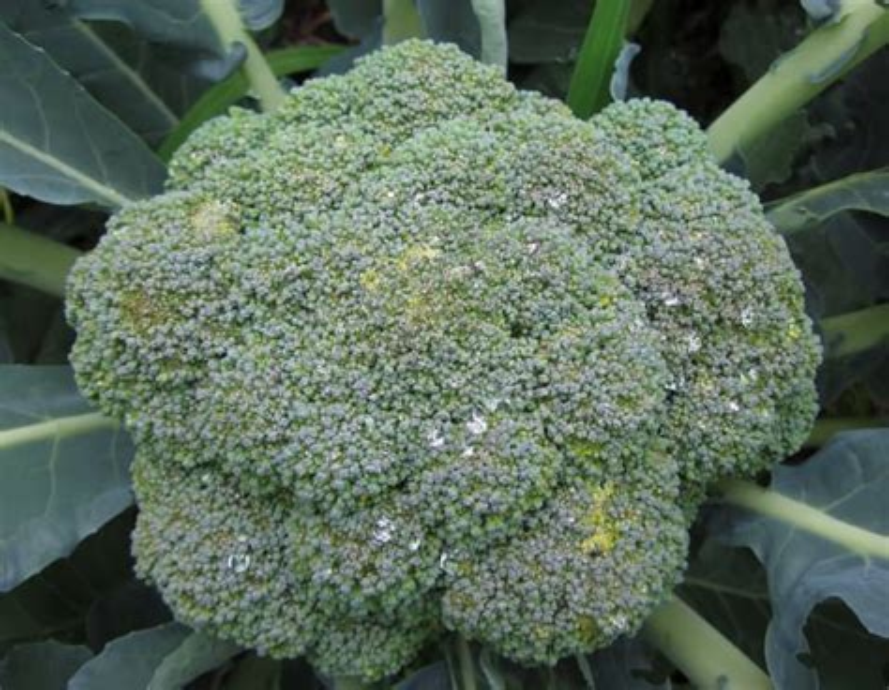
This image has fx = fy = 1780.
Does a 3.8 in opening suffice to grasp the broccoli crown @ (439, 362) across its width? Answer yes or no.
no
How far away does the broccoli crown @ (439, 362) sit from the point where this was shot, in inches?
17
